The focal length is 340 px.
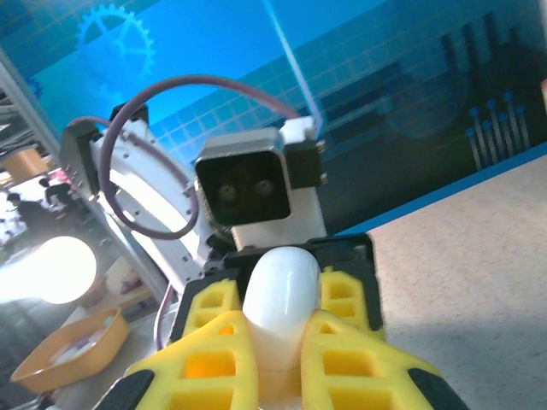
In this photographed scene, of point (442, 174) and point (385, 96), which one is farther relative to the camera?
point (442, 174)

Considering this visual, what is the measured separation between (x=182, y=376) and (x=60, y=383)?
33.56 inches

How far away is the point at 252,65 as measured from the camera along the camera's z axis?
0.679 metres

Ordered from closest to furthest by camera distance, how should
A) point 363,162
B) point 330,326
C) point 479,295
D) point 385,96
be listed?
point 330,326, point 479,295, point 385,96, point 363,162

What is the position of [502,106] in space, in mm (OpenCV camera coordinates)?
(491, -220, 712)

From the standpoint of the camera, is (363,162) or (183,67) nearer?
(183,67)

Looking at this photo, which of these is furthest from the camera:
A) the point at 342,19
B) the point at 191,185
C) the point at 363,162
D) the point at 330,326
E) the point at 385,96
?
the point at 363,162

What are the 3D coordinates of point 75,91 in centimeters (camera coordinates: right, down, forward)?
(-41.7, -24.5, 69.5)

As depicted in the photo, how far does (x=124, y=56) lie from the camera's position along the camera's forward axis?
673mm

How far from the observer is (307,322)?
8.4 centimetres

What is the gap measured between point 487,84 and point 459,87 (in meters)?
0.060

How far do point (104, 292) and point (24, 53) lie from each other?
2.140 ft

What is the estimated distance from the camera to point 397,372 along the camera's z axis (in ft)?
0.199

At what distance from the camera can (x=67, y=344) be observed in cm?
85.0

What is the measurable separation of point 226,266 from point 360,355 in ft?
0.401

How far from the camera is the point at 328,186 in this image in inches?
30.38

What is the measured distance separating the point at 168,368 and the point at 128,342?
0.836 metres

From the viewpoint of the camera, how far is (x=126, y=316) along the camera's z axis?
0.916 metres

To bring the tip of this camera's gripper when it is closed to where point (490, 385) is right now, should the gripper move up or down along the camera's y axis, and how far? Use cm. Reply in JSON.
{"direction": "down", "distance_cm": 15.2}

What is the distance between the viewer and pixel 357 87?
2.281 feet

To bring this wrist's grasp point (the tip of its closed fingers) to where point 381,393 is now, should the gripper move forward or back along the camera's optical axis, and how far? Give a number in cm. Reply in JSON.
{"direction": "back", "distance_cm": 3.5}

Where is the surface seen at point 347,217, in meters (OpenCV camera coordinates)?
(0.173, 0.021, 0.800)

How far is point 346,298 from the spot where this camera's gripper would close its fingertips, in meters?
0.053

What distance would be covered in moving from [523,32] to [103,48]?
84.2 centimetres

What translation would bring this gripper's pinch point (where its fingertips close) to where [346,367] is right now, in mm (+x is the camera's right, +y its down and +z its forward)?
(14, 0, -21)

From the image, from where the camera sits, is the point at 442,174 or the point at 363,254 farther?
the point at 442,174

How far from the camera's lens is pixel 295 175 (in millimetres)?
167
